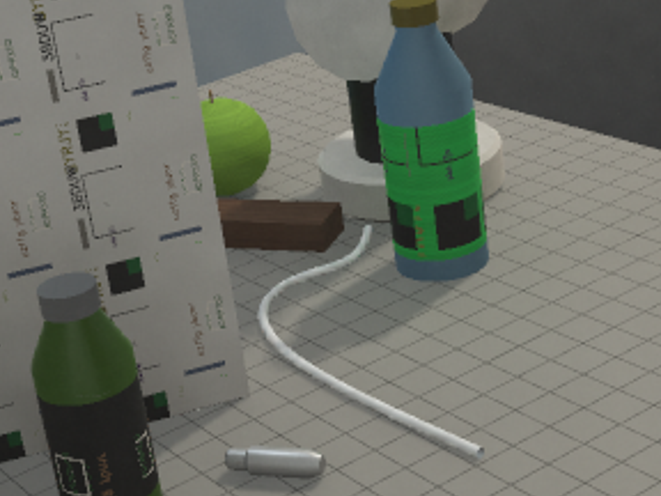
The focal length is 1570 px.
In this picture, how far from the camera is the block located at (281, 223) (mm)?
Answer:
1096
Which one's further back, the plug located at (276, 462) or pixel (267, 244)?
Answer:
pixel (267, 244)
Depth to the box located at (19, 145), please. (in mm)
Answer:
822
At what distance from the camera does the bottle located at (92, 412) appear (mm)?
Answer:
773
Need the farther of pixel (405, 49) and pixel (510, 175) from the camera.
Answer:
pixel (510, 175)
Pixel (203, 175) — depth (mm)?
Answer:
862
